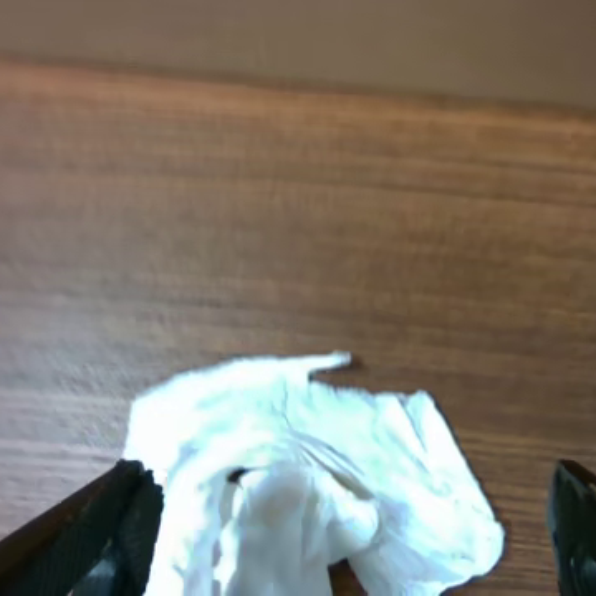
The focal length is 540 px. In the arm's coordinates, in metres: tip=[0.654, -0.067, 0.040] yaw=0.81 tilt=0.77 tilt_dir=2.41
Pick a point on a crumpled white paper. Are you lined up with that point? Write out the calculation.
Crumpled white paper: pixel (318, 472)
Spot straight below the gripper: (354, 484)
Gap right in the image ≈ -0.009 m
Gap up in the image ≈ 0.002 m
Image right, in the arm's axes = (cos(yaw), sin(yaw)) = (cos(0.81), sin(0.81)) = (0.689, 0.724)
Image up, in the arm's axes = (-sin(yaw), cos(yaw)) = (-0.724, 0.689)
Move = gap right × image right + gap up × image up = -0.009 × (0.689, 0.724) + 0.002 × (-0.724, 0.689) = (-0.008, -0.005) m
Target = tip + move = (0.654, -0.067) + (-0.008, -0.005) = (0.646, -0.072) m
Length of the move = √((-0.008)² + (-0.005)²) = 0.009 m
Lined up (within 0.02 m)? 0.009 < 0.02, so yes
